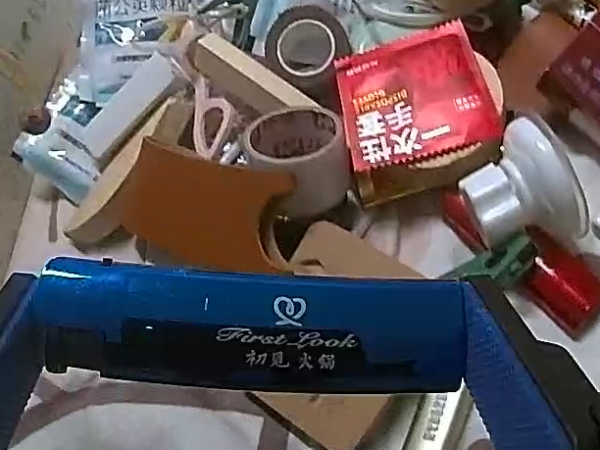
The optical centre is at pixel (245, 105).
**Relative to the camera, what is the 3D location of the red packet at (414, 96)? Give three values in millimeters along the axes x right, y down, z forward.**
[65, -15, 240]

